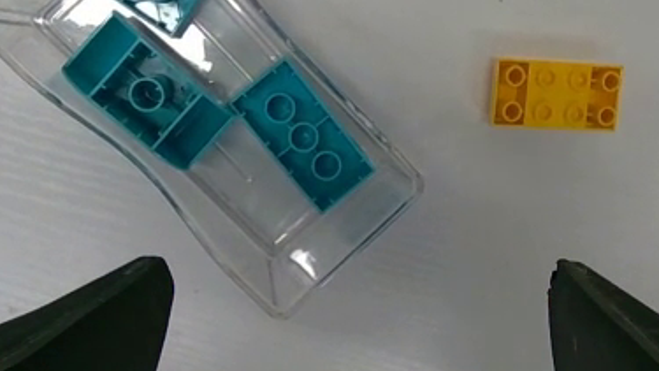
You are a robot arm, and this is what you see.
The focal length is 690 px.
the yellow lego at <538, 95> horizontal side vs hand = Right.
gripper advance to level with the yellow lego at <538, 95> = 158mm.
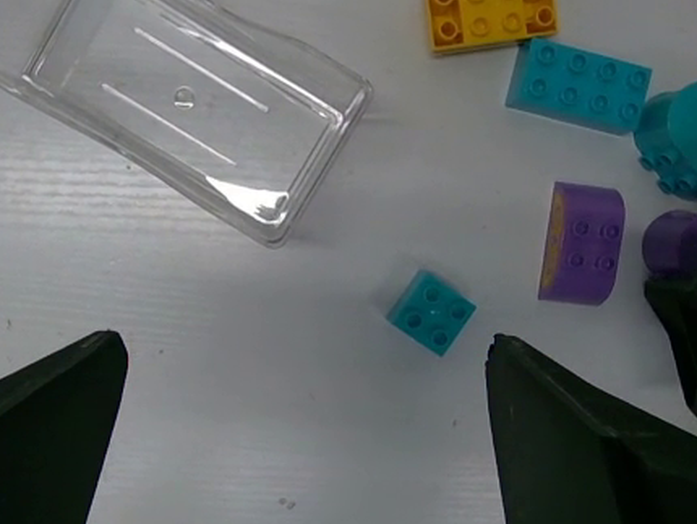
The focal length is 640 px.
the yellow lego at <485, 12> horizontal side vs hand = Right.
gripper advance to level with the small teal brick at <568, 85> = 186mm.
